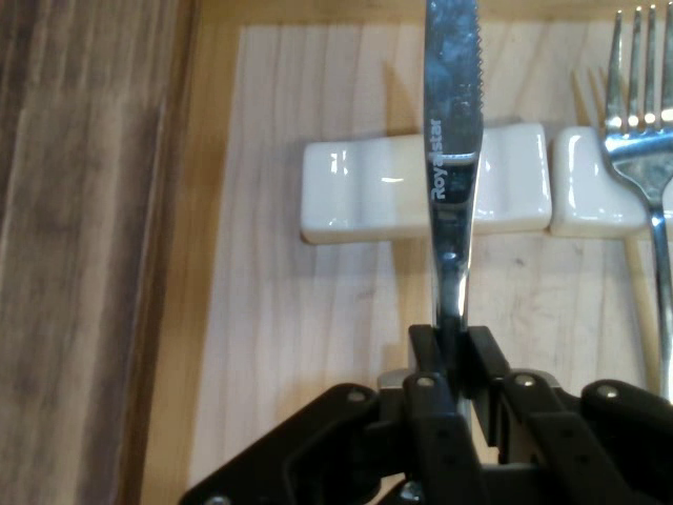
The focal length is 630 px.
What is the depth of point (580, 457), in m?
0.102
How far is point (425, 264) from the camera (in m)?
0.280
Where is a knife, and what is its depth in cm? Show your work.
Location: (454, 120)
Opposite edges: (428, 189), (475, 189)
Apparent size = 475 - 428 = 47 px
Actual size ~ 1.2 cm
Depth = focal length * actual size / apparent size = 630 * 1.2 / 47 = 16.1 cm
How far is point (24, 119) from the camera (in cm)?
20.2
